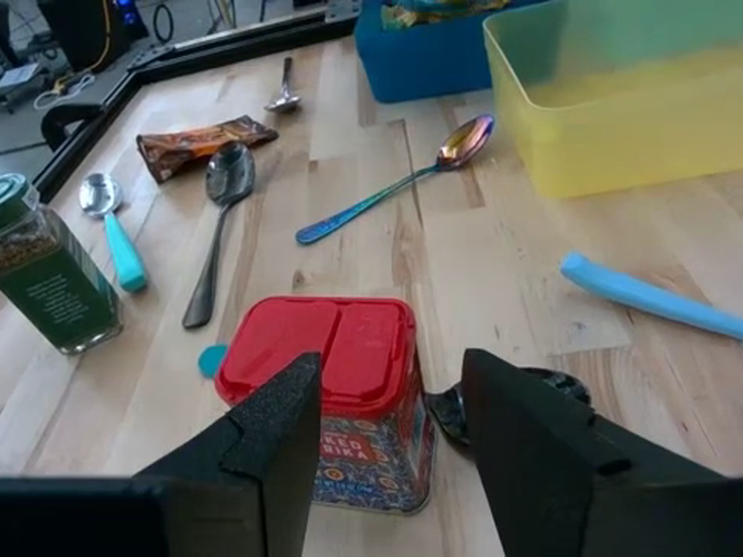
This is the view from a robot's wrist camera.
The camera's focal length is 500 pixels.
Seen from the wrist camera, if the arm fetches the spice jar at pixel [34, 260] and brings it back to the gripper's starting point, is the trip back a move to the left? no
Which sits closer to the frame's right border: the spice jar or the ramen packet at pixel [167, 149]? the ramen packet
Would the lens need a longer focus distance for the spice jar than for the ramen packet at pixel [167, 149]? no
To get the spice jar sharp after focusing on the ramen packet at pixel [167, 149], would the focus have to move closer in? yes
If pixel rows were numbered from the bottom of the photo upward, which of the ramen packet at pixel [167, 149] or the spice jar would sit on a higher-numbered row? the ramen packet
Annotating this image, I draw a line starting at the ramen packet at pixel [167, 149] and ending at the gripper. Does it head left or right? right
